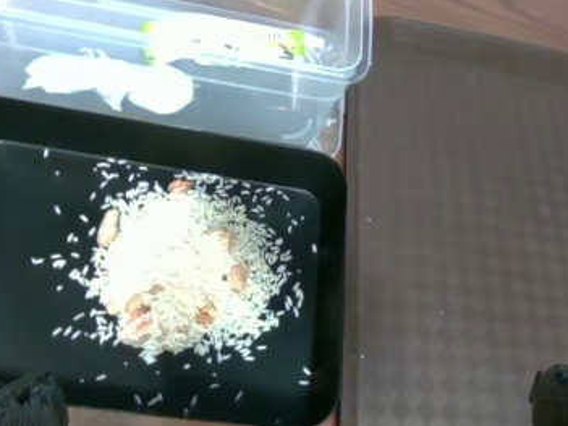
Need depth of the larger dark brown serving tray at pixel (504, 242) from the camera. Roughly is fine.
about 41cm

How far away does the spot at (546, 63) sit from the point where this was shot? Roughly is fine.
about 52cm

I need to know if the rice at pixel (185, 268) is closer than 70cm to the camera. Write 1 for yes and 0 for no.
1

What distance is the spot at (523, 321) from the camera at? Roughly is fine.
about 39cm

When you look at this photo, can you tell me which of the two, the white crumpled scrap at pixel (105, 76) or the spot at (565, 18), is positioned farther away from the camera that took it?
the spot at (565, 18)

